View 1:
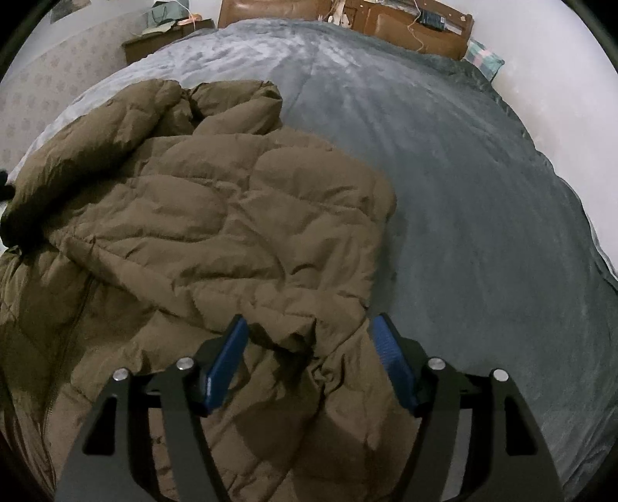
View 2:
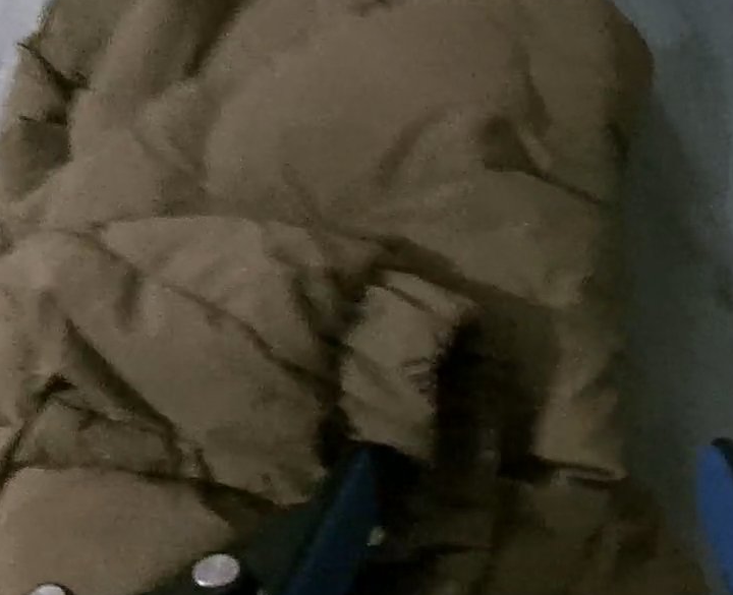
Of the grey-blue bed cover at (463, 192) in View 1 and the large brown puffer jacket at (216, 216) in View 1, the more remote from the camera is the grey-blue bed cover.
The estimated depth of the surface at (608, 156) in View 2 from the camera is 5 inches.
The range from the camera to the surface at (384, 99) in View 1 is 18 inches.
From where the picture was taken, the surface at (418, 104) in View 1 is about 19 inches away.
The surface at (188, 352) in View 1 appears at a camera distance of 5 inches.
